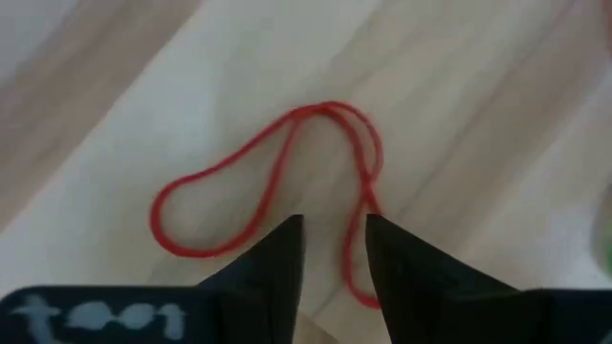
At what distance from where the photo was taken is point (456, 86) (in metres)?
0.117

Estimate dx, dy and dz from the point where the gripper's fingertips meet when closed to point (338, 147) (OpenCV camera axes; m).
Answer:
(0.001, -0.029, 0.001)

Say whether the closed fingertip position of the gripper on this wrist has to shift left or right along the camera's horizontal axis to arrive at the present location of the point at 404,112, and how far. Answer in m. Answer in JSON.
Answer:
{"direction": "right", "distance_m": 0.025}

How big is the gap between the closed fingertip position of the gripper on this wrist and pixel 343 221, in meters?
0.005

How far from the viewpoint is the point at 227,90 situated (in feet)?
0.339

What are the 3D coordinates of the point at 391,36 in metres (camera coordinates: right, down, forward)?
(0.030, -0.050, 0.111)

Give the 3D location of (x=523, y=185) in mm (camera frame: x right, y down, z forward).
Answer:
(87, 4, 124)

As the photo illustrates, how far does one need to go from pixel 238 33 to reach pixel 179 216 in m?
0.064

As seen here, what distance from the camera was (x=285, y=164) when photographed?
108mm

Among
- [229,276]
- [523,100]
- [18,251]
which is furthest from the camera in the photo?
[523,100]

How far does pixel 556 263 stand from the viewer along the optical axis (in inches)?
5.11

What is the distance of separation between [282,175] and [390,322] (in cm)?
5.7

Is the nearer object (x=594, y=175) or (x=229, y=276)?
(x=229, y=276)

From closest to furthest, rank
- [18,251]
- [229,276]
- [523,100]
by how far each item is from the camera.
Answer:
1. [229,276]
2. [18,251]
3. [523,100]

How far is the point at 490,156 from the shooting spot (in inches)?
4.76

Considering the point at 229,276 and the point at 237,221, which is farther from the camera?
the point at 237,221

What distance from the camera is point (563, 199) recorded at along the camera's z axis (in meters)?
0.128

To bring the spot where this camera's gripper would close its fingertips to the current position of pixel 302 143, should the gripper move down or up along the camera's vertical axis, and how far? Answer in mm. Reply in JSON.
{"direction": "up", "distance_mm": 30}

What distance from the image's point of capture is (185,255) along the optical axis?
0.105 metres

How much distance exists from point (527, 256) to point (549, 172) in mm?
36

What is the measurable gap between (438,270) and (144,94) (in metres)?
0.099

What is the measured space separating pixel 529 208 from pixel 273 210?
10.4 cm

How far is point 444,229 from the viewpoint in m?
0.120

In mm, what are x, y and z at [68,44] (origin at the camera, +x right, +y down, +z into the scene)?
(-74, -41, 95)

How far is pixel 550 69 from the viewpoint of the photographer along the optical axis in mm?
123
